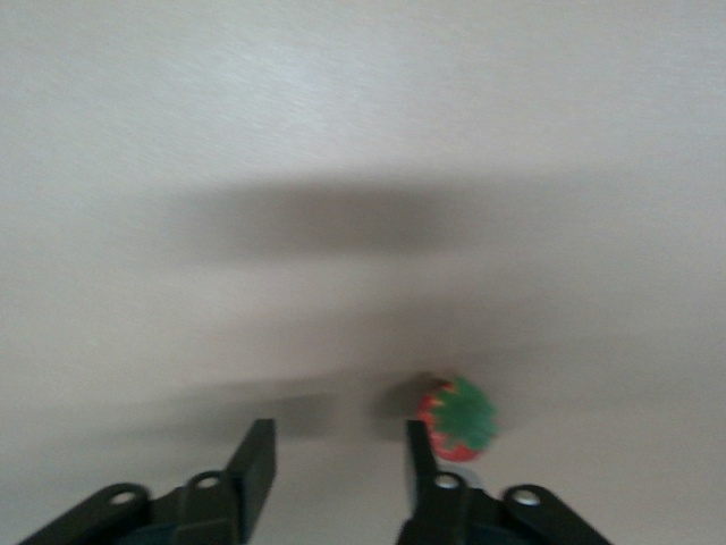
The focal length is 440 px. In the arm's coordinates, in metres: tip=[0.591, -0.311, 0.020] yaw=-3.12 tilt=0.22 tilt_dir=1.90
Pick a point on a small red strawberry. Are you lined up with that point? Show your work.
Small red strawberry: pixel (457, 413)
Spot straight below the gripper: (338, 402)
Gap right in the picture: about 0.048 m
Gap up in the picture: about 0.003 m
Picture right, in the arm's axes = (cos(yaw), sin(yaw)) = (cos(-3.12), sin(-3.12)) = (-1.000, -0.022)
Picture up, in the arm's axes = (-sin(yaw), cos(yaw)) = (0.022, -1.000)
Move = gap right * picture right + gap up * picture up = 0.048 * (-1.000, -0.022) + 0.003 * (0.022, -1.000) = (-0.048, -0.004) m
Target = tip + move = (0.591, -0.311) + (-0.048, -0.004) = (0.543, -0.315) m
Distance to move = sqrt((-0.048)^2 + (-0.004)^2) = 0.048 m
Lined up (within 0.02 m)? 0.048 >= 0.02, so no
